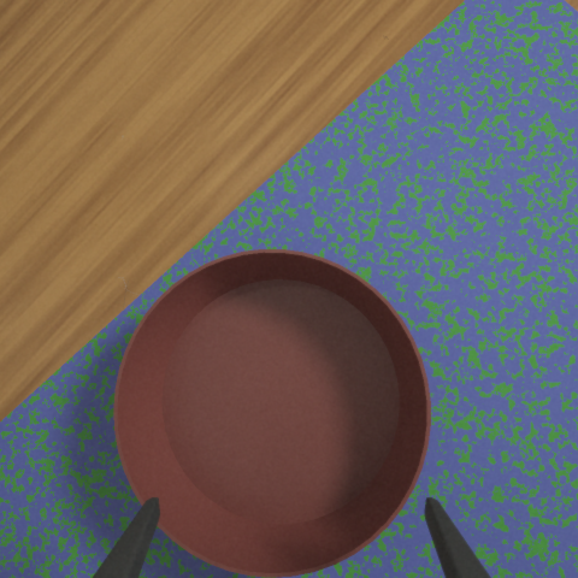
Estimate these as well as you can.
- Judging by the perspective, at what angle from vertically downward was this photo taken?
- 10°
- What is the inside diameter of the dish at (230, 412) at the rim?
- 94 millimeters
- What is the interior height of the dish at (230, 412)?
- 23 millimeters
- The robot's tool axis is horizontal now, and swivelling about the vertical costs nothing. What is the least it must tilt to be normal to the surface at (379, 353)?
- 90°
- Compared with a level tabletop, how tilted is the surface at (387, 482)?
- 74°
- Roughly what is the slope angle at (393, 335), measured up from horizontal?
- 75°
